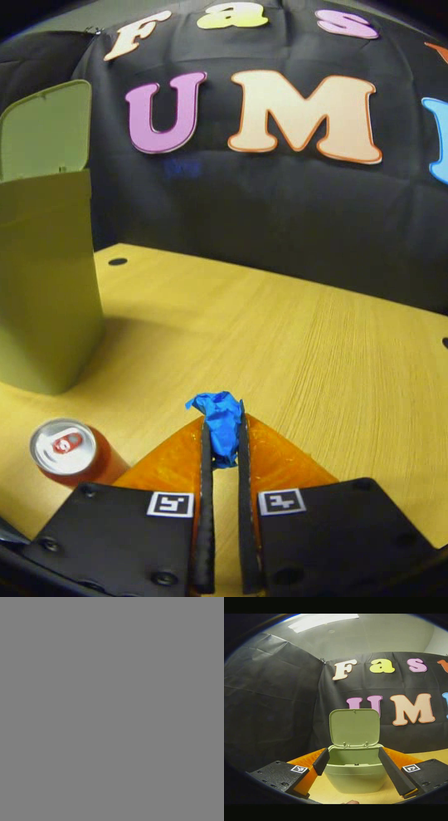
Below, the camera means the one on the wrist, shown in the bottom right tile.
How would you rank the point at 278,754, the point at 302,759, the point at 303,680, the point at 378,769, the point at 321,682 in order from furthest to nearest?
the point at 321,682 → the point at 303,680 → the point at 278,754 → the point at 378,769 → the point at 302,759

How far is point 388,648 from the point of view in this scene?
3.132 feet

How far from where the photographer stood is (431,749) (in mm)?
436

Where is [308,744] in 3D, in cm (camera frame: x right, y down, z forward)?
(-27.9, 38.2, 86.7)

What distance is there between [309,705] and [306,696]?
106mm

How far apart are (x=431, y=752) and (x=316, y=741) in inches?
43.91

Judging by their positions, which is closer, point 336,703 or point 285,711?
point 285,711

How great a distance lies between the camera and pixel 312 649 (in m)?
1.322

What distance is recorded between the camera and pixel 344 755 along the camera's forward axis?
1.239ft

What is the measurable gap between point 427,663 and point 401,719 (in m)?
0.663

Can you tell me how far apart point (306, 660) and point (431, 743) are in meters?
1.487

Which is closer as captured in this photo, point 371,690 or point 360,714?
point 360,714

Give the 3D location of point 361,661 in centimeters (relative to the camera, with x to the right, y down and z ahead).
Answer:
(23.7, -56.4, 88.6)

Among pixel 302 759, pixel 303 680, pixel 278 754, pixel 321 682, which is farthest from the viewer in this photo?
pixel 321 682

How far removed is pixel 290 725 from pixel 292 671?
52.4 centimetres

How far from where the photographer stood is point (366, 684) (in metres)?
0.790

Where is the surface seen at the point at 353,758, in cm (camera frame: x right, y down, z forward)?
(6.8, 24.6, 37.2)

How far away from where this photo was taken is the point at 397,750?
623 mm

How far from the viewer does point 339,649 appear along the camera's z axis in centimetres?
128.5

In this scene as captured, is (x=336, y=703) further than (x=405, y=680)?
Yes

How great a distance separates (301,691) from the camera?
85.4 centimetres

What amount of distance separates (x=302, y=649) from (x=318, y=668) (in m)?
0.343

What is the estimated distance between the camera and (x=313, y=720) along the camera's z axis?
0.978 m
